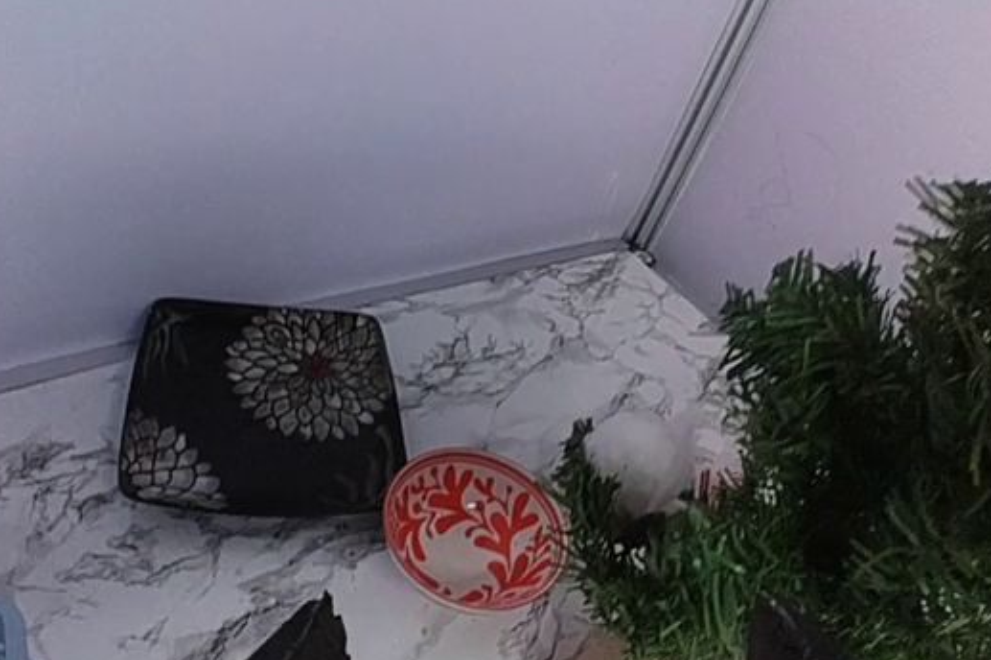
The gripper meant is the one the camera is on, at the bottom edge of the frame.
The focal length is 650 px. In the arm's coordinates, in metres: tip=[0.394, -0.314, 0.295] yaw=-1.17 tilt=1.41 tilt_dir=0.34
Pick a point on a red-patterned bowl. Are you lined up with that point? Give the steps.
Red-patterned bowl: at (474, 530)
Where the gripper would land if it went straight down: below the picture
Offset right in the picture ≈ 0.049 m
Offset up in the picture ≈ 0.204 m
Picture right, in the arm's axes = (cos(yaw), sin(yaw)) = (cos(-1.17), sin(-1.17)) = (0.390, -0.921)
Picture up, in the arm's axes = (-sin(yaw), cos(yaw)) = (0.921, 0.390)
Move = offset right × picture right + offset up × picture up = 0.049 × (0.390, -0.921) + 0.204 × (0.921, 0.390) = (0.207, 0.034) m
New position = tip + move = (0.394, -0.314) + (0.207, 0.034) = (0.601, -0.280) m
Distance to move = √(0.207² + 0.034²) = 0.210 m
Lined up (within 0.02 m)? 0.210 ≥ 0.02, so no
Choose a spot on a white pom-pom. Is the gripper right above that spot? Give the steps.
White pom-pom: at (643, 459)
Where the gripper would land if it went straight down: below the picture
Offset right in the picture ≈ 0.070 m
Offset up in the picture ≈ 0.122 m
Picture right, in the arm's axes = (cos(yaw), sin(yaw)) = (cos(-1.17), sin(-1.17)) = (0.390, -0.921)
Picture up, in the arm's axes = (-sin(yaw), cos(yaw)) = (0.921, 0.390)
Move = offset right × picture right + offset up × picture up = 0.070 × (0.390, -0.921) + 0.122 × (0.921, 0.390) = (0.140, -0.017) m
New position = tip + move = (0.394, -0.314) + (0.140, -0.017) = (0.534, -0.331) m
Distance to move = √(0.140² + (-0.017)²) = 0.141 m
Lined up (within 0.02 m)? 0.141 ≥ 0.02, so no
